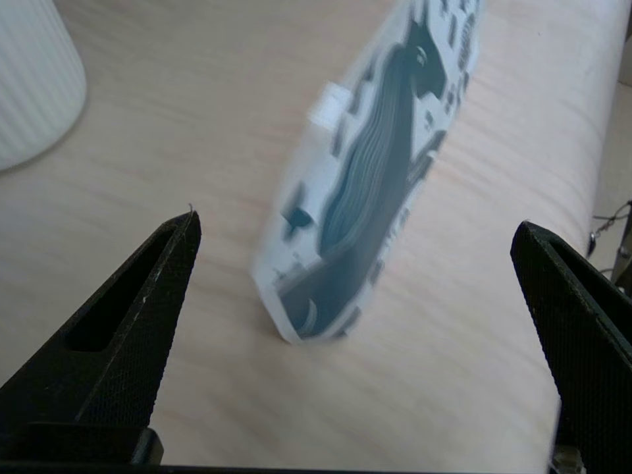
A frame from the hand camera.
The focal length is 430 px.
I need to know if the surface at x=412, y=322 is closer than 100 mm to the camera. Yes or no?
No
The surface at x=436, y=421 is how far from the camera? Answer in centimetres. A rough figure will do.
16
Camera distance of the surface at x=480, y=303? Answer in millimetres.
183
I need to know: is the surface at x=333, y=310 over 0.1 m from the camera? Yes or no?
Yes
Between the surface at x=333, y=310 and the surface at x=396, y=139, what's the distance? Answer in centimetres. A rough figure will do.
6
